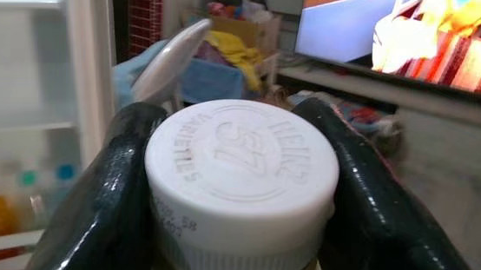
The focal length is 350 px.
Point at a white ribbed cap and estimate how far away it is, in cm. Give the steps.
Position in the image: (242, 174)
Endpoints: (151, 194), (333, 194)
Apparent span = 333 - 151 = 182 px
True span ~ 3.2 cm
Depth = focal length * true span / apparent span = 350 * 3.2 / 182 = 6.2 cm
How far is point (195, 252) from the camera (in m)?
0.06
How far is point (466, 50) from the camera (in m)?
1.53
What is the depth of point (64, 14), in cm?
52.5
